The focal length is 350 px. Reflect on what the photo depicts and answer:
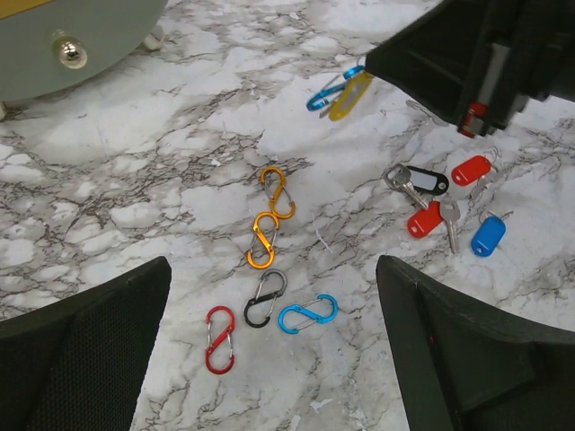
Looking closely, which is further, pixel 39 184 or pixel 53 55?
pixel 39 184

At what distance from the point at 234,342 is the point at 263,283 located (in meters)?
0.053

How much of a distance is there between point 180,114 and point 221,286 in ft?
0.552

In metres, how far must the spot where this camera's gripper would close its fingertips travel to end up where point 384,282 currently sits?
0.046

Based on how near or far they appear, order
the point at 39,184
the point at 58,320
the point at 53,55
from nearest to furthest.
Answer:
1. the point at 58,320
2. the point at 53,55
3. the point at 39,184

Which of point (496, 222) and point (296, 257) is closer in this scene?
point (296, 257)

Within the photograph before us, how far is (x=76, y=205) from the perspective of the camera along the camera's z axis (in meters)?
0.292

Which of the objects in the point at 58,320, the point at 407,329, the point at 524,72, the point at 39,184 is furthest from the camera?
the point at 39,184

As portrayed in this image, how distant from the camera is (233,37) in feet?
1.220

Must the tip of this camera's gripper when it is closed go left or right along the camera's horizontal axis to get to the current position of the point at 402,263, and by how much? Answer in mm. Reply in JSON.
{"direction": "right", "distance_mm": 48}

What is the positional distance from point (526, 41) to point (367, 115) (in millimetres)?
231

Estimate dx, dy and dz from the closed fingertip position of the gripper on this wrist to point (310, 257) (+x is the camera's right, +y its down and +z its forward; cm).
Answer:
(2.4, 1.4, 16.2)

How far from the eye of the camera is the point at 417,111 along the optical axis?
382 mm

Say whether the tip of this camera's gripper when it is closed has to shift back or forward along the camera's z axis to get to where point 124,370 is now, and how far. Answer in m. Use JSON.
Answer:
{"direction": "back", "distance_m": 0.043}

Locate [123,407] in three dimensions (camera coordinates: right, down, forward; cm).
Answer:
(-5.0, 5.6, 10.5)

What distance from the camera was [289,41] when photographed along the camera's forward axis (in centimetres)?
38.3

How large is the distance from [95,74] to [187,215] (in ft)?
0.496

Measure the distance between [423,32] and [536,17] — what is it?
6.8cm

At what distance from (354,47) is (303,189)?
189mm

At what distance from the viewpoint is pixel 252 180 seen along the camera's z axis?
325 mm

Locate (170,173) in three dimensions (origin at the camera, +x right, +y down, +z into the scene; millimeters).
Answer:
(-108, -42, 314)

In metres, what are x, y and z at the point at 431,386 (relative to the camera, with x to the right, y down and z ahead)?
(0.038, 0.045, 0.095)

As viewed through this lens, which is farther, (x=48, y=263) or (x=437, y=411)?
(x=48, y=263)

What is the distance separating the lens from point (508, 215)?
14.14 inches

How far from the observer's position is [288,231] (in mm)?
315

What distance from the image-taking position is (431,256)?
331mm

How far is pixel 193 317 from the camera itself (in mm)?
280
